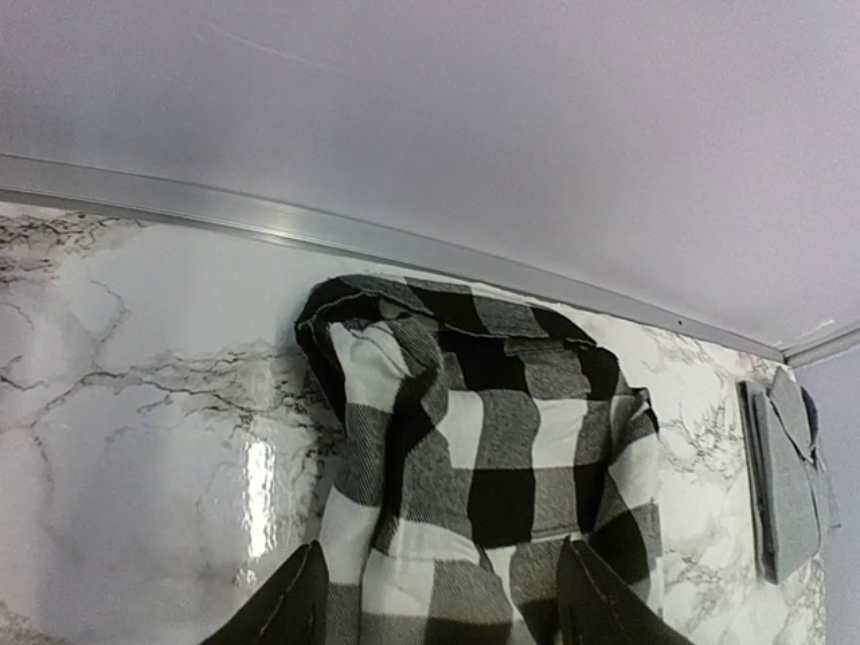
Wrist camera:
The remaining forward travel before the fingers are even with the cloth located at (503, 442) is 4.2 inches.
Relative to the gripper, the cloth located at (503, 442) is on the right.
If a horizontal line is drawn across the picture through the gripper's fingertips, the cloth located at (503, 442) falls above it.
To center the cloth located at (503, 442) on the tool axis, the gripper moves 1.2 inches to the right and 1.9 inches down.
